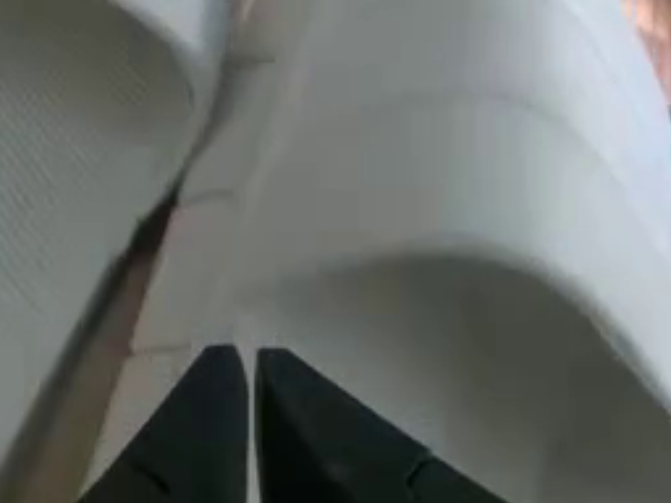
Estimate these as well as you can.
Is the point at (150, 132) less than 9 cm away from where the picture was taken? No.
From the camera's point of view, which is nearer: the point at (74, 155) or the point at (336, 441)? point at (336, 441)
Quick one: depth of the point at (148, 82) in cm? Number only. 14.0
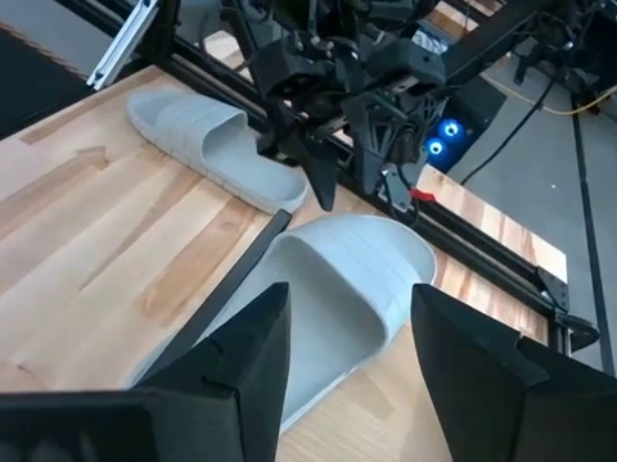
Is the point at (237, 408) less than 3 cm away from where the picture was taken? No.
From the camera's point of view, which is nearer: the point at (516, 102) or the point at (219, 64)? point at (219, 64)
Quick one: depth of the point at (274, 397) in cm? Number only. 8.1
